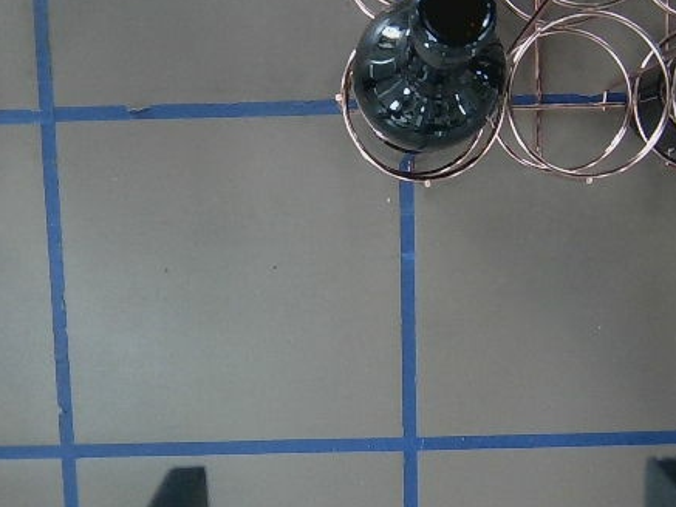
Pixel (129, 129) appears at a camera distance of 0.491 meters.
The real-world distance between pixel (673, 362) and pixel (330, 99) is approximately 0.303 meters.
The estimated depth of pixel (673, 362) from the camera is 0.498 meters.
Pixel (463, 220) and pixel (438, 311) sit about 0.066 meters from each other.
